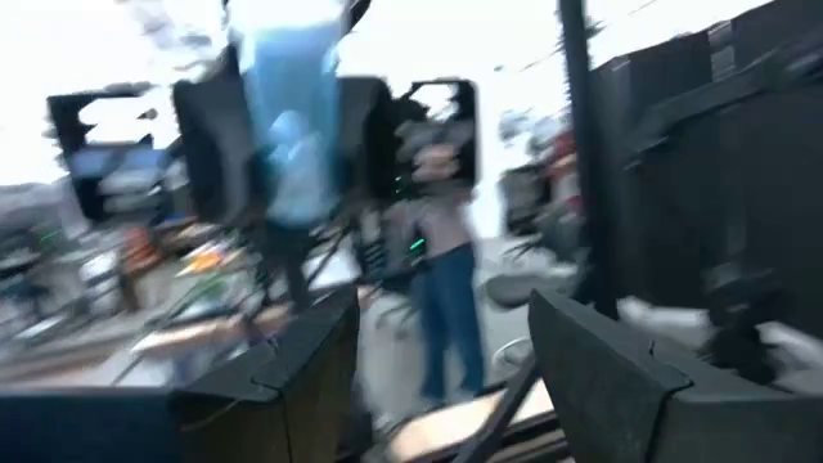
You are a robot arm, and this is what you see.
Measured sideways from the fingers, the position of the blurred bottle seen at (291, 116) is 65 mm left.
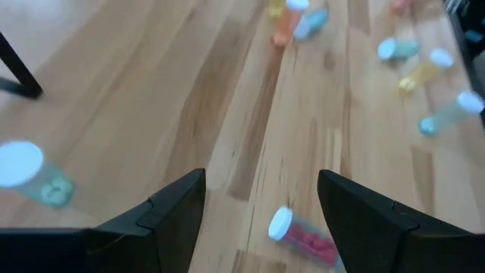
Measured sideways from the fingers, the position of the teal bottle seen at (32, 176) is 129 mm left.
